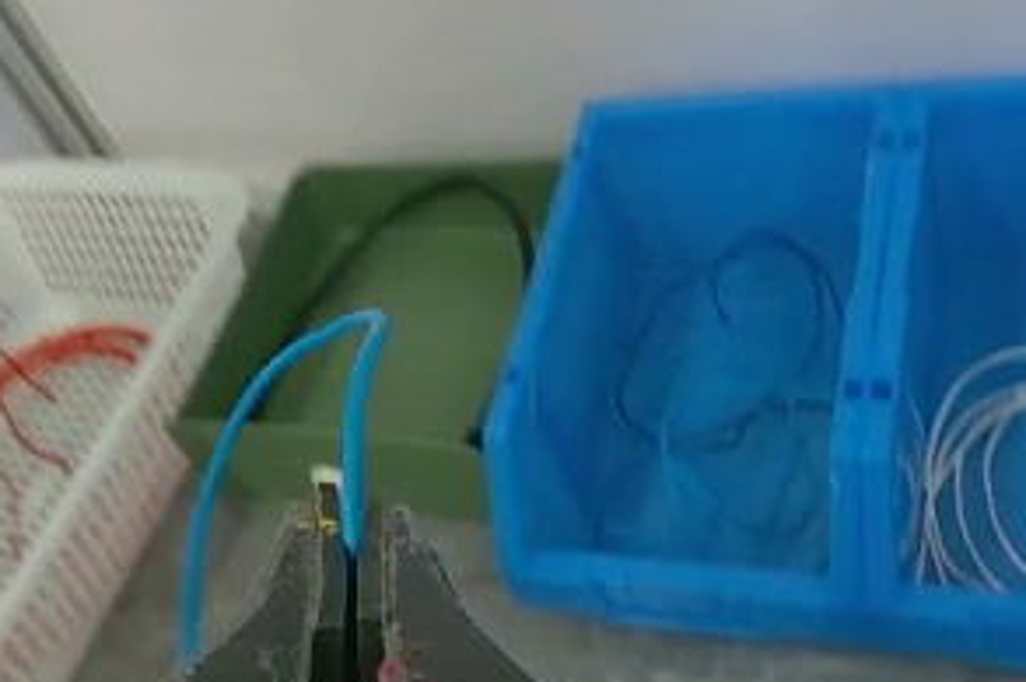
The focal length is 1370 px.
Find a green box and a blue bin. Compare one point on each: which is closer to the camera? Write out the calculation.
Green box: pixel (439, 271), depth ~ 80.3 cm
Blue bin: pixel (674, 438), depth ~ 67.0 cm
Compare the depths: 67.0 < 80.3
Closer to the camera: blue bin
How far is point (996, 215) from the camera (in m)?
0.643
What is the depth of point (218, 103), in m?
0.884
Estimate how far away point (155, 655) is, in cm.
70.3
